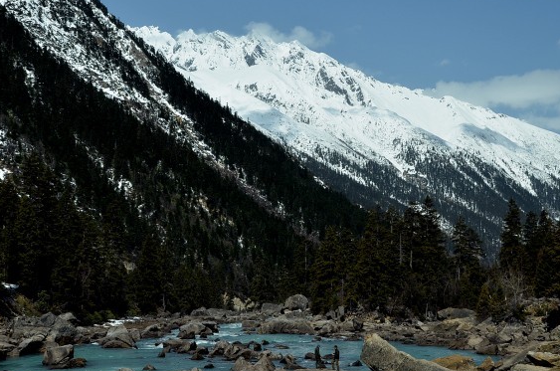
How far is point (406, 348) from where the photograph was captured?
51665mm

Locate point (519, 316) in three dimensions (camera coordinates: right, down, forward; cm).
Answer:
(3170, 1738, 6502)

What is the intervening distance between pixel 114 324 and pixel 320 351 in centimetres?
3777

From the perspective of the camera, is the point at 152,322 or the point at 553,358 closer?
the point at 553,358

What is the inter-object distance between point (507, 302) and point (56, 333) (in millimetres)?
58374

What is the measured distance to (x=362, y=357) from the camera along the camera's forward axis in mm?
26381

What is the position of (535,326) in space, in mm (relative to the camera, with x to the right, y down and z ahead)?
(31886, 17632, 61220)

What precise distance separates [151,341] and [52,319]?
12819mm

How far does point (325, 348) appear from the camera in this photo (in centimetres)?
5200

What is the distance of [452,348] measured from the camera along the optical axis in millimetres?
51624

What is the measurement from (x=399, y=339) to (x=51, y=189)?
5755 cm

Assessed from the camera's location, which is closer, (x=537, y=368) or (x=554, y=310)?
(x=537, y=368)

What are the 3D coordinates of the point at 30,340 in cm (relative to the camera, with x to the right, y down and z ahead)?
(-2158, 1348, 4463)

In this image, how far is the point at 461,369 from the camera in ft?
96.3

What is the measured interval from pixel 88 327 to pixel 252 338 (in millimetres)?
21804

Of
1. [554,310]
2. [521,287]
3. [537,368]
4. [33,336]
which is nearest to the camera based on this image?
[537,368]

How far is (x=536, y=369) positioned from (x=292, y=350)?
2829 cm

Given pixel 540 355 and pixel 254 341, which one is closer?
pixel 540 355

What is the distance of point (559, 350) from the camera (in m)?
33.3

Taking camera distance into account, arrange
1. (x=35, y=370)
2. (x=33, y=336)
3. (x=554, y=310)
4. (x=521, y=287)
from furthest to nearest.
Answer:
(x=521, y=287), (x=554, y=310), (x=33, y=336), (x=35, y=370)

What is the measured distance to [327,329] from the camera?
228 feet

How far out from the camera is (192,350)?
161 ft

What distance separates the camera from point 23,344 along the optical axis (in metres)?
44.3
